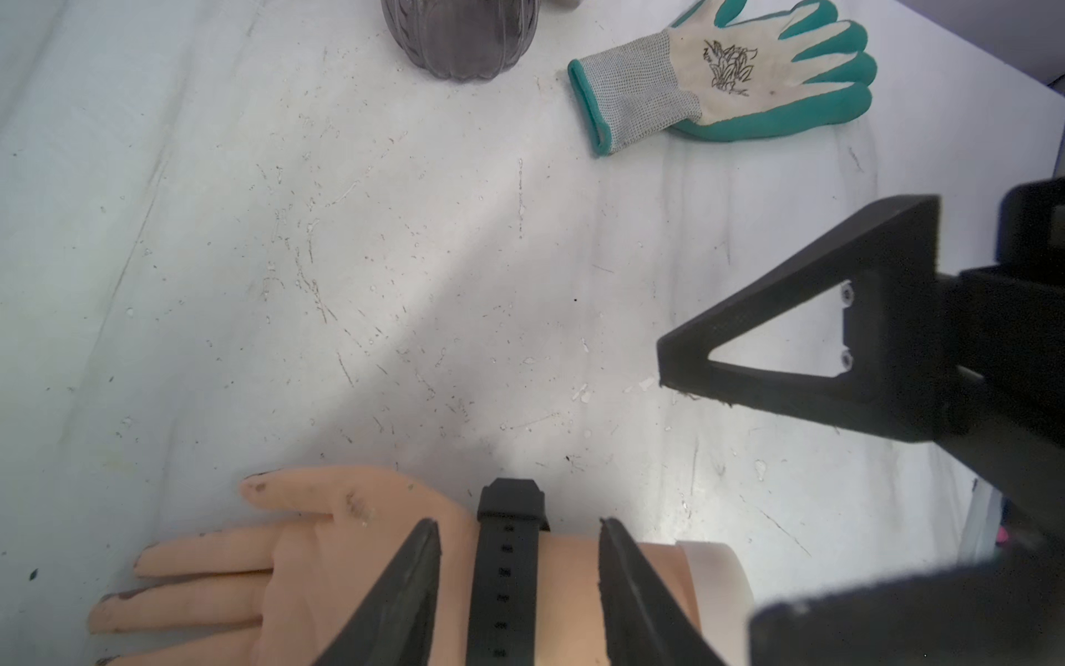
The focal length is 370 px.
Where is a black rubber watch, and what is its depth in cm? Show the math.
Location: (508, 593)
Endpoints: (474, 570), (536, 575)
Apparent span = sqrt((536 - 474)^2 + (575 - 570)^2) = 62 px
Real span: about 2.2 cm
Depth = focal length * real span / apparent span = 370 * 2.2 / 62 = 13.1 cm
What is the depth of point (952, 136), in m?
0.29
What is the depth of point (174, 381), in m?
0.19
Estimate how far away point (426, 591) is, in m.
0.08
